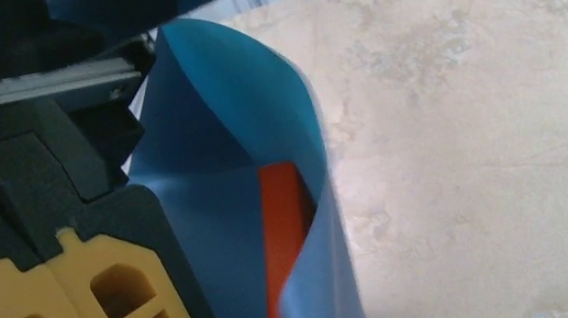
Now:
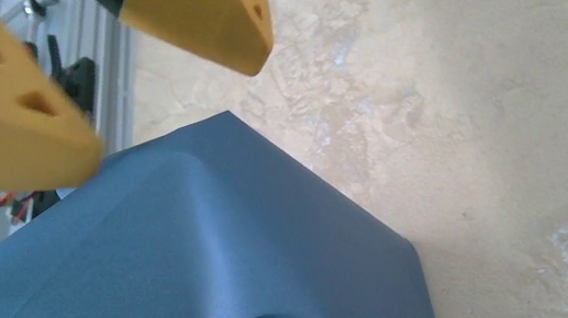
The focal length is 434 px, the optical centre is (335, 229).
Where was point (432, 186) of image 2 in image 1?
[387, 292]
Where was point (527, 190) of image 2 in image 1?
[467, 307]
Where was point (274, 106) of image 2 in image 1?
hidden
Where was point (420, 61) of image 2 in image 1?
[391, 188]
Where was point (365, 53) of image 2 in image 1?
[346, 172]
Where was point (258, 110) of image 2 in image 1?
hidden
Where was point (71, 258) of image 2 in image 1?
moved
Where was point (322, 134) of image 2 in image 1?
hidden
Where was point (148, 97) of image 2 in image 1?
hidden
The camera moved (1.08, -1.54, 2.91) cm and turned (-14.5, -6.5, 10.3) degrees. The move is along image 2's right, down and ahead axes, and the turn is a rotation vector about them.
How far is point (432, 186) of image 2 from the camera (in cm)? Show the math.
Match in image 1: (387, 292)
Lens distortion: small
Corrected for the turn = (387, 292) rotated by (14.5, 6.5, -10.3) degrees = (438, 167)
Shift in y = 167 - 186 = -19 px
Pixels from centre = 167 - 229 = -62 px
Depth = (focal length * move down - pixels from centre * move ahead) / shift = (434 * (-1.54) - (-62) * 2.91) / (-19) = (-668.36 - (-180.42)) / (-19) = -487.94 / (-19) = 25.7 cm
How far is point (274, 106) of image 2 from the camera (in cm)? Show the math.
Match in image 1: hidden, so can't triangulate
Estimated depth: about 32.6 cm
